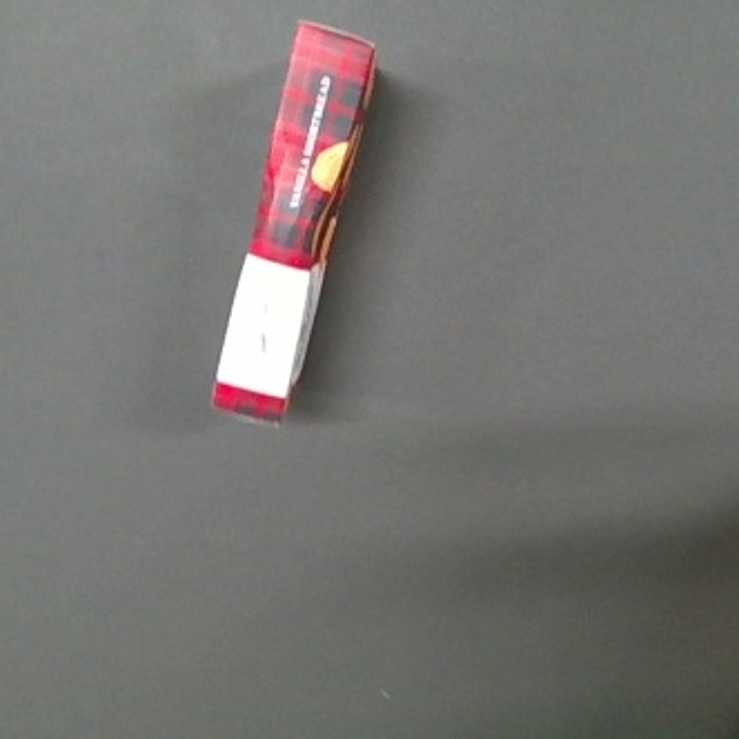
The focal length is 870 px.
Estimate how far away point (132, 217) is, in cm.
55.7
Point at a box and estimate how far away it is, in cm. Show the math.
Location: (332, 63)
Endpoints: (250, 417), (340, 32)
Apparent span = sqrt((340 - 250)**2 + (417 - 32)**2) = 395 px
Actual span ~ 21.9 cm
Depth = focal length * actual span / apparent span = 870 * 21.9 / 395 = 48.2 cm
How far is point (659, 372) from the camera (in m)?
0.60
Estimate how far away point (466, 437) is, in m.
0.61
